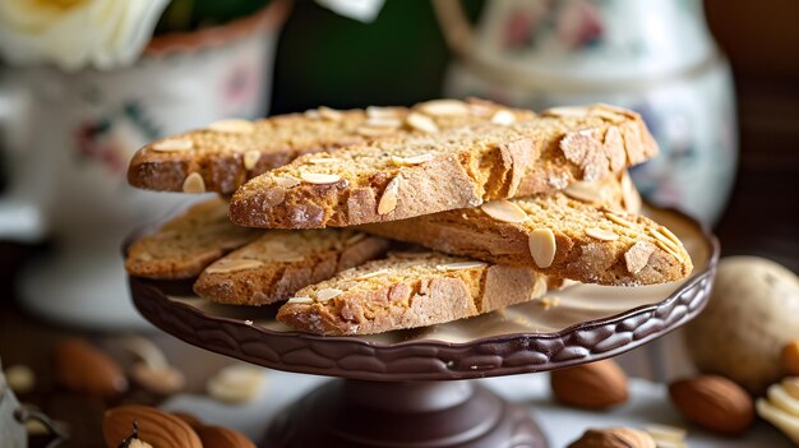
Q1. The toasted almond piece at (88, 369) closer than 30 centimeters to the lens? Reply YES or NO.
A1. NO

Q2. Is the whole almond at (714, 403) more than 72 centimeters from where the picture was taken? Reply YES or NO.
A2. NO

Q3. Determine the distance from the spot at pixel (139, 101) to the toasted almond piece at (88, 369).
A3. 8.7 centimeters

